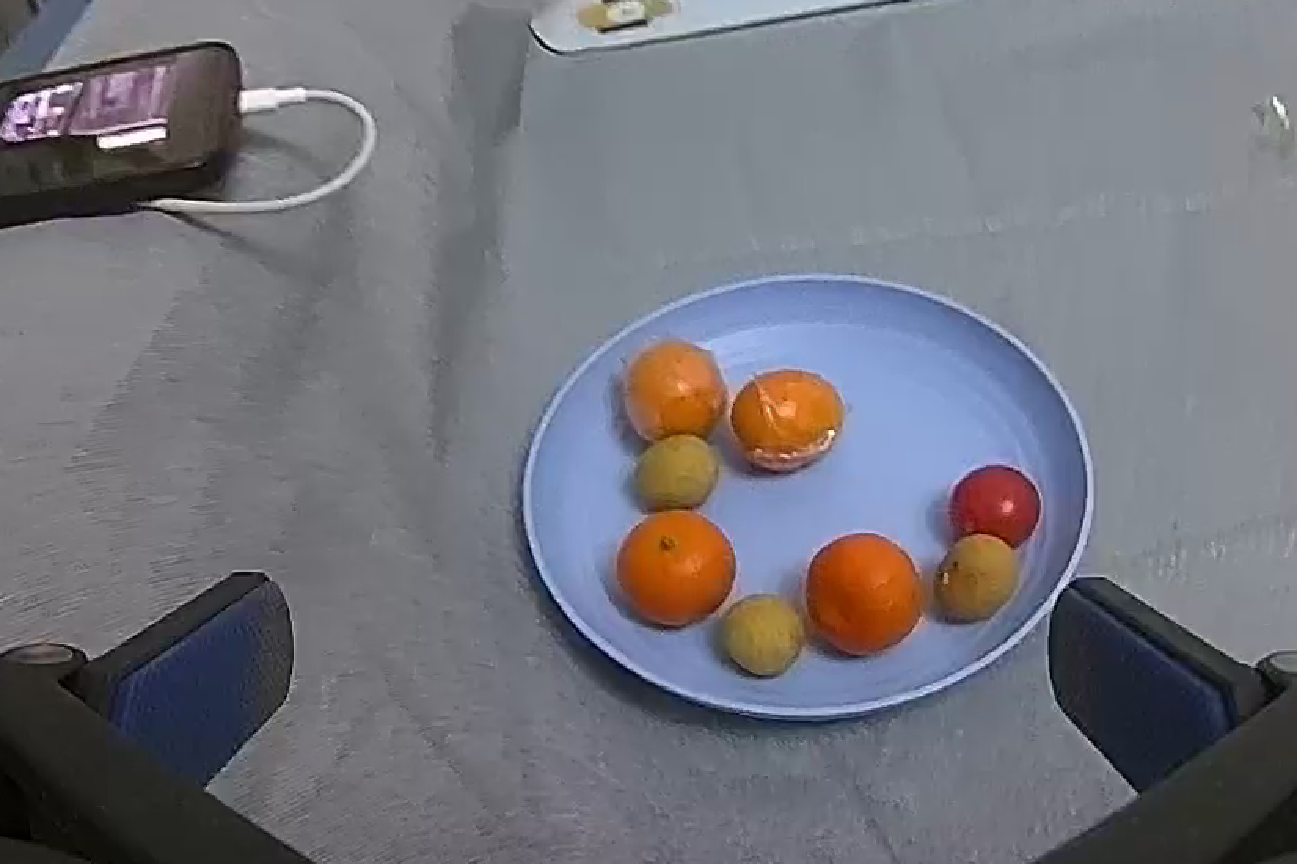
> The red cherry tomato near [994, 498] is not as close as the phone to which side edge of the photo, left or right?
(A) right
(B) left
(B) left
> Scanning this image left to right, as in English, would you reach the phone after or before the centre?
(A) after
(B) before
(B) before
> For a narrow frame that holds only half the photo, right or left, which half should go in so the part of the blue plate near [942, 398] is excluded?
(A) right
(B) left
(B) left
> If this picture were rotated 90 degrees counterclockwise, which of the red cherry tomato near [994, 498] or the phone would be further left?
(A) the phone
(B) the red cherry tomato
(A) the phone
